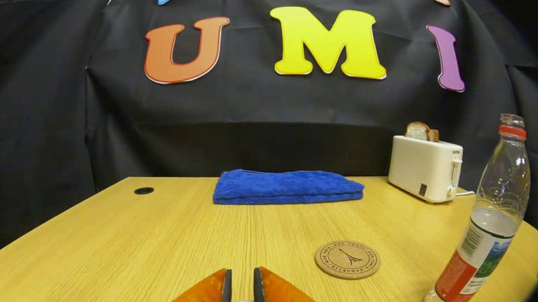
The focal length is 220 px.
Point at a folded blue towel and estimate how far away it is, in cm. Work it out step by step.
Position in the image: (287, 187)
Edges: (215, 187), (364, 187)
Size in pixels = 364 - 215 = 149 px
True size: about 33.9 cm
Distance from the camera = focal length * true size / size in pixels = 220 * 33.9 / 149 = 50.1 cm
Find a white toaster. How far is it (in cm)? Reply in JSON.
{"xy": [424, 168], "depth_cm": 39.3}
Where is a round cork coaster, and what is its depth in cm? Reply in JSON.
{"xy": [348, 259], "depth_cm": 25.0}
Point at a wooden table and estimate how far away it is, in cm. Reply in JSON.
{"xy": [94, 254], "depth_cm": 25.1}
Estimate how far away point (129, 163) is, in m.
0.696
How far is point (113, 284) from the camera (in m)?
0.199
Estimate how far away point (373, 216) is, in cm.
37.0
